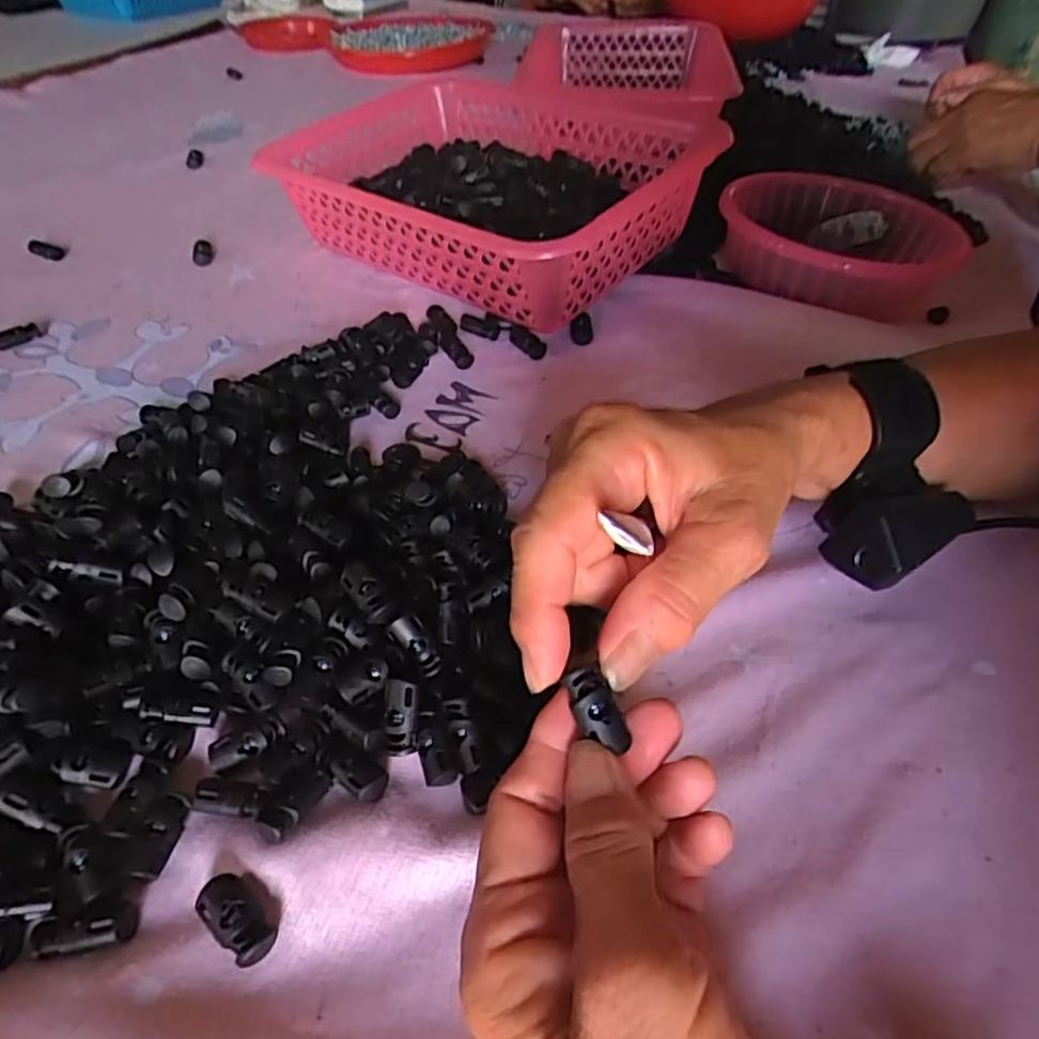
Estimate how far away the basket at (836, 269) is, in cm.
49.0
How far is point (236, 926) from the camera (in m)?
0.207
